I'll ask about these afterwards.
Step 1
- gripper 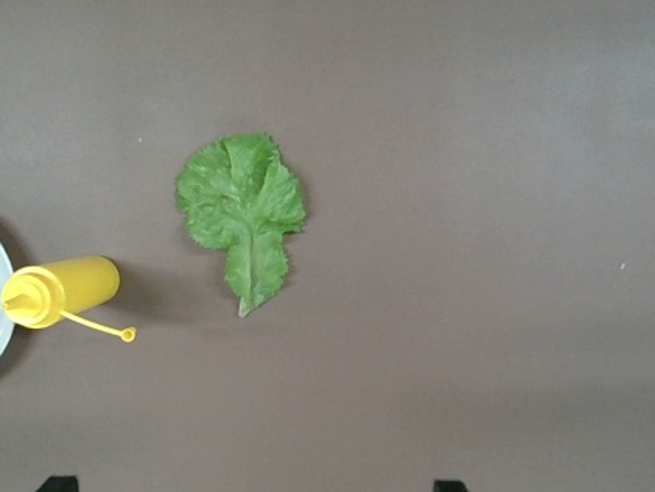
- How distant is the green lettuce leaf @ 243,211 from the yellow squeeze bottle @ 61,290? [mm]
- 184 mm
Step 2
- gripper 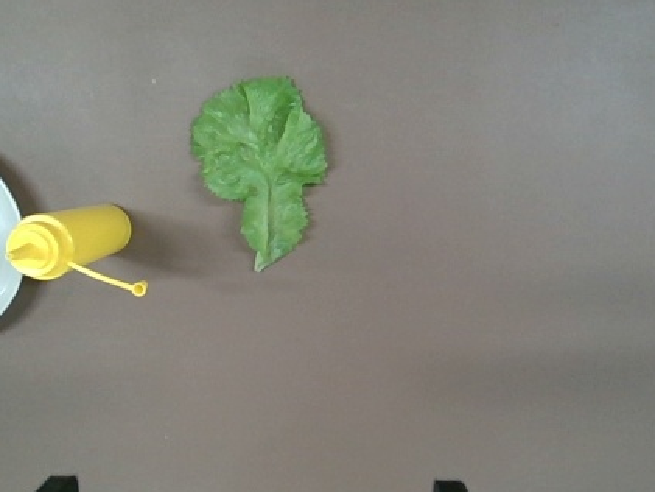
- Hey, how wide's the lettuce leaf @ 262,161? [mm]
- 108 mm
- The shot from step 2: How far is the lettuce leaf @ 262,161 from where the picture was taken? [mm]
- 536 mm
